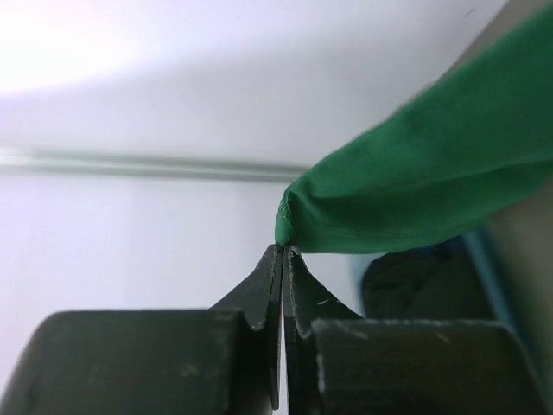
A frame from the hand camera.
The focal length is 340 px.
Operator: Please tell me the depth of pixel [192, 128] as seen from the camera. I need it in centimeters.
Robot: Looks like 52.2 cm.
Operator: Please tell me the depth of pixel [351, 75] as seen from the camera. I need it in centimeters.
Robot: Looks like 48.0 cm.
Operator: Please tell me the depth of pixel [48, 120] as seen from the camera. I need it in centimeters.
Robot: Looks like 46.7 cm.
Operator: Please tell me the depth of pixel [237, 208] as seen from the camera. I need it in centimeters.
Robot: Looks like 59.0 cm.
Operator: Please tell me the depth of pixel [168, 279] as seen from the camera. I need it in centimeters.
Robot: Looks like 49.8 cm.
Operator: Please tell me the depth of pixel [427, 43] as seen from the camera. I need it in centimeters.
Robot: Looks like 45.2 cm.
